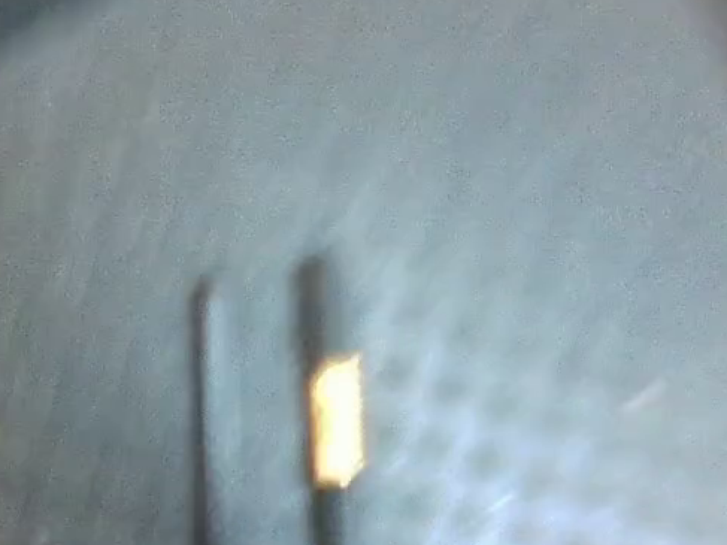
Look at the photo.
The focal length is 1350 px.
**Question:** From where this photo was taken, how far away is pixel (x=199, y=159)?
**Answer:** 0.254 meters.

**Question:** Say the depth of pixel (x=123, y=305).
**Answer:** 0.249 meters.

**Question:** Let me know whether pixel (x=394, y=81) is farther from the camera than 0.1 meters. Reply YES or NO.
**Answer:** YES.

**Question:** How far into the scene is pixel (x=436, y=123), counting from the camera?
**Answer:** 0.263 meters.

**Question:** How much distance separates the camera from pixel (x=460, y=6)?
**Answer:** 0.265 meters.

